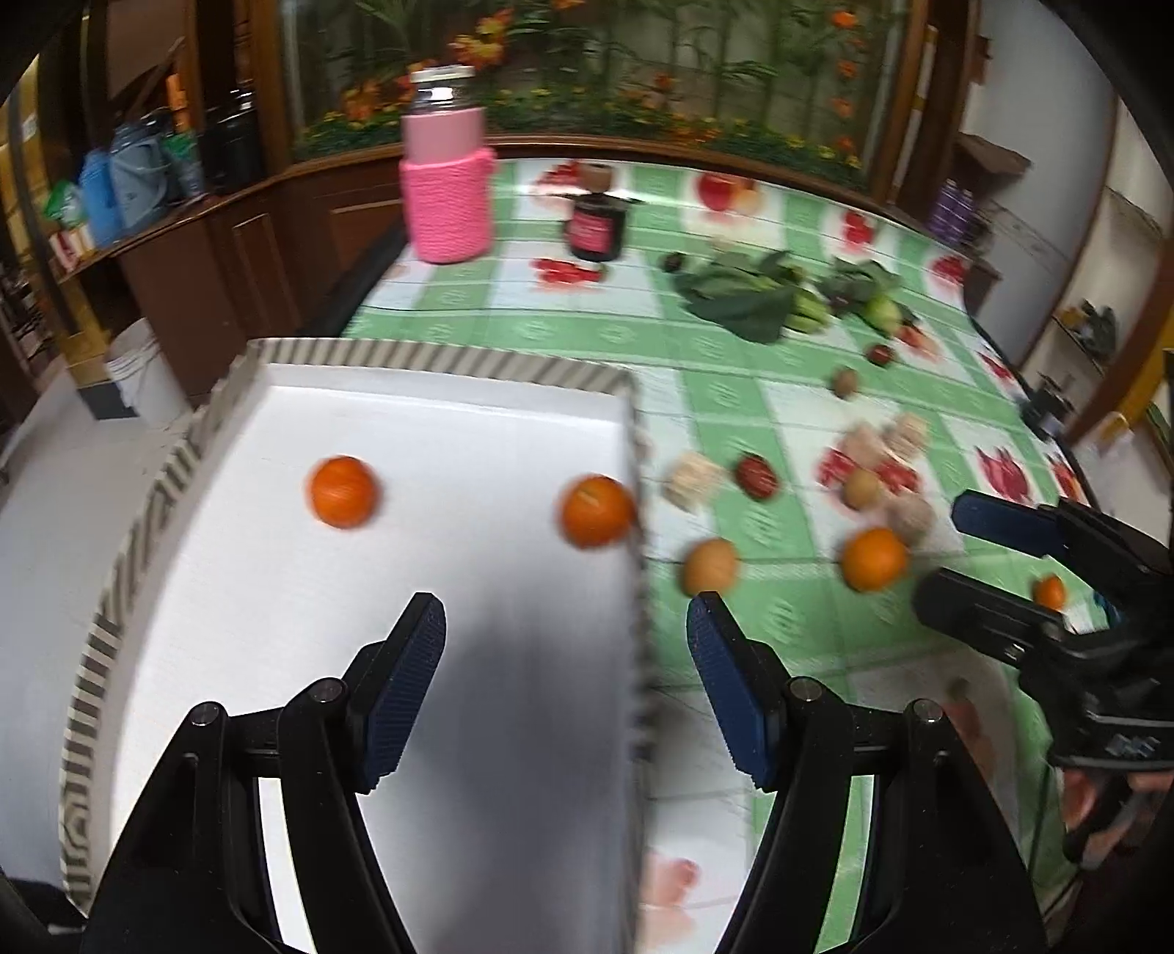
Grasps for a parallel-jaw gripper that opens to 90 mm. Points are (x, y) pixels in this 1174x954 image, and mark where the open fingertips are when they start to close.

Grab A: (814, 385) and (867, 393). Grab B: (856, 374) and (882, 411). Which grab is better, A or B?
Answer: A

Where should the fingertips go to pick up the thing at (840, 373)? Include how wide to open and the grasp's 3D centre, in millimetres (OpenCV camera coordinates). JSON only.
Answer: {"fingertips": [[817, 379], [864, 398]], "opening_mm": 43, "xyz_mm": [205, -69, 286]}

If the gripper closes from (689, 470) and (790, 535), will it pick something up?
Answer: No

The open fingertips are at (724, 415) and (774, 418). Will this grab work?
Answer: No

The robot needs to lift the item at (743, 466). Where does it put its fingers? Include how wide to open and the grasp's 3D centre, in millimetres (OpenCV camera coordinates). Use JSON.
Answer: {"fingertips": [[710, 459], [793, 509]], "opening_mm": 54, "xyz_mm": [101, 1, 229]}

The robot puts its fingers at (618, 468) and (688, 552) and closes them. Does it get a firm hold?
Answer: No

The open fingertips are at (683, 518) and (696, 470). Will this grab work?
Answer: Yes

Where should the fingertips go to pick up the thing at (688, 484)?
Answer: [[655, 451], [723, 529]]

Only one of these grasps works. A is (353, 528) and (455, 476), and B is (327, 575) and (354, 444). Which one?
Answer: B

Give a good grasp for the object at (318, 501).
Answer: [[296, 529], [397, 478]]

